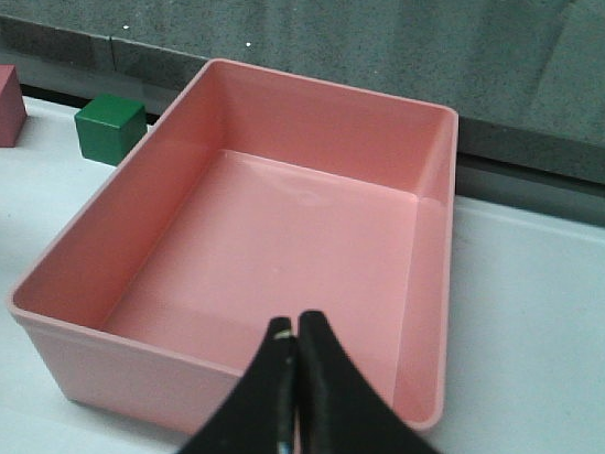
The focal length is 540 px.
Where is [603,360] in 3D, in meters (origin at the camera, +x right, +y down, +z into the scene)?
(0.239, 0.106, 0.443)

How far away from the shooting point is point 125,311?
1.359 feet

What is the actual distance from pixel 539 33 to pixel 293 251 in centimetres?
45.5

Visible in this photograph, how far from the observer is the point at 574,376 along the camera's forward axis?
1.407ft

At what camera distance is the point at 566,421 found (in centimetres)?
40.0

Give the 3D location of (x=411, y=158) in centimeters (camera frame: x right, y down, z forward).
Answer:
(10.8, -6.8, 53.6)

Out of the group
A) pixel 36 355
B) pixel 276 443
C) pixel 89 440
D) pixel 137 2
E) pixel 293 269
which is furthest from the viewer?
pixel 137 2

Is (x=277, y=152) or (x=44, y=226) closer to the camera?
(x=44, y=226)

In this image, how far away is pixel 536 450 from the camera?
1.252ft

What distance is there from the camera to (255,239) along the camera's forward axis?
48.7 cm

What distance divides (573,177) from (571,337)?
16.5 cm

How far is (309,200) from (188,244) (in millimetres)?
130

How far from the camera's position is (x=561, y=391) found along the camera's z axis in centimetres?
41.8

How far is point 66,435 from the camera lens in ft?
1.144

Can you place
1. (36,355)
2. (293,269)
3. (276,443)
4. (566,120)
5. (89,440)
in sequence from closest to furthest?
(276,443) < (89,440) < (36,355) < (293,269) < (566,120)

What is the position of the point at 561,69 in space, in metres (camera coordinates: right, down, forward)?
(0.290, -0.176, 0.612)

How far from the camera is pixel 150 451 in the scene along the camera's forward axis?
348 millimetres

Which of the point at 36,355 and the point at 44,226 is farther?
the point at 44,226

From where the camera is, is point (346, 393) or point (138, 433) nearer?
point (346, 393)

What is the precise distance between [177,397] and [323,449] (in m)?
0.264

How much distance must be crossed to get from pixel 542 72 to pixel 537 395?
36.1 cm

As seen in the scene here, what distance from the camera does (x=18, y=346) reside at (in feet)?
1.277

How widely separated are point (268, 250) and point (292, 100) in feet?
0.501
